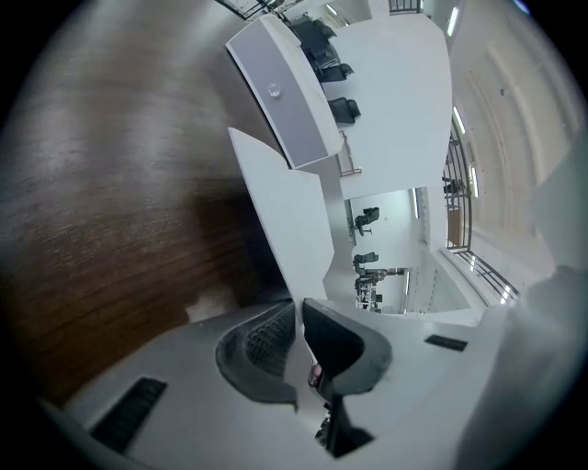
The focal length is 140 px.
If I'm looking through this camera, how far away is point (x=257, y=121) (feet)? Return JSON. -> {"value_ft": 0.5}
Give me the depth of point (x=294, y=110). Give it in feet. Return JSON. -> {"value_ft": 0.5}
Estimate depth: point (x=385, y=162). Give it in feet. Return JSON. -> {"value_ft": 6.5}
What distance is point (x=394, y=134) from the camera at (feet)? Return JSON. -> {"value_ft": 5.7}
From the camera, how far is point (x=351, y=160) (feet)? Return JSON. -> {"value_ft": 6.8}
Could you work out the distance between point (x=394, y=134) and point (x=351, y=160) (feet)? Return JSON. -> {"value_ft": 3.0}
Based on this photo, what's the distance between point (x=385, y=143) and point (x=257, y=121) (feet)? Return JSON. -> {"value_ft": 8.8}
